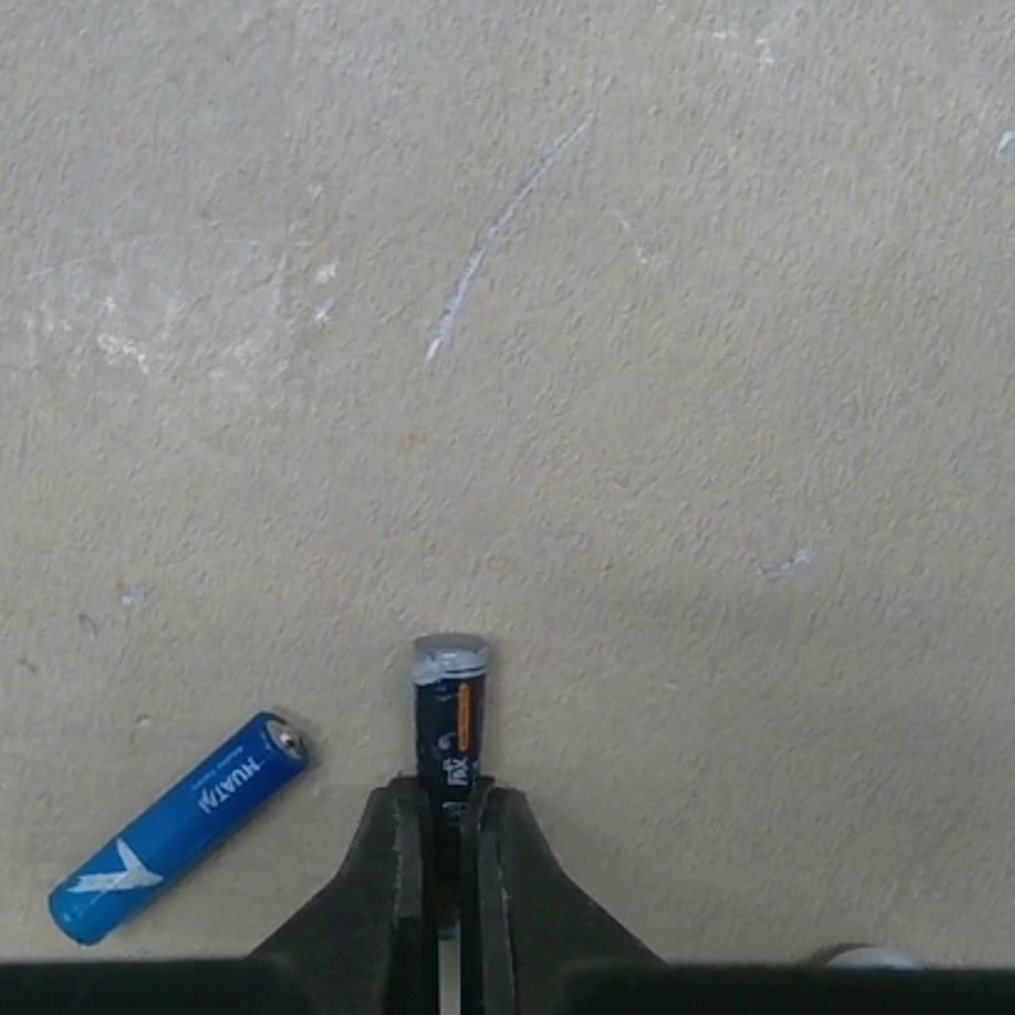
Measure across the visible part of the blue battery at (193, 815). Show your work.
Actual size ≈ 4.3 cm
Endpoints: (62, 929), (295, 729)
Size in pixels = √((295 − 62)² + (929 − 729)²) = 307 px
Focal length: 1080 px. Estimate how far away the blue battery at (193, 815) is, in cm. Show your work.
Distance = focal length × actual size ÷ size in pixels = 1080 × 4.3 ÷ 307 = 15.1 cm
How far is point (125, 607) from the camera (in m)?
0.151
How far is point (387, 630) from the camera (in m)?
0.150
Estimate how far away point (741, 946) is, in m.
0.156
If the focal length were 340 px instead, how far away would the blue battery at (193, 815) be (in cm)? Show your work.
Distance = focal length × actual size ÷ size in pixels = 340 × 4.3 ÷ 307 = 4.8 cm
